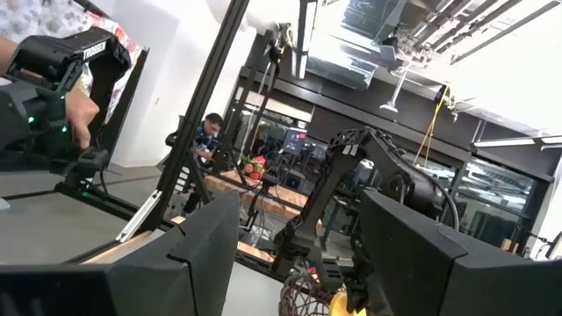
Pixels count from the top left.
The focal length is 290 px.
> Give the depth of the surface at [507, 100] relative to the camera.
The z-distance from the camera to the surface at [507, 100] is 3.8 m.
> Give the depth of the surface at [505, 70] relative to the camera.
The z-distance from the camera to the surface at [505, 70] is 3.5 m.
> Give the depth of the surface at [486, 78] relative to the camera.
The z-distance from the camera to the surface at [486, 78] is 3.7 m.
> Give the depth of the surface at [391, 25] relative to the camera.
The z-distance from the camera to the surface at [391, 25] is 3.4 m.
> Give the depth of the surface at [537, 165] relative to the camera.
The z-distance from the camera to the surface at [537, 165] is 4.3 m.
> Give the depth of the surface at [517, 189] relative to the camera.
The z-distance from the camera to the surface at [517, 189] is 4.3 m.
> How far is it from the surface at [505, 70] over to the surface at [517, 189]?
A string stretched from the surface at [505, 70] to the surface at [517, 189] would measure 2.0 m.
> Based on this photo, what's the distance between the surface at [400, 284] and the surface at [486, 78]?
The distance from the surface at [400, 284] to the surface at [486, 78] is 4.6 m.
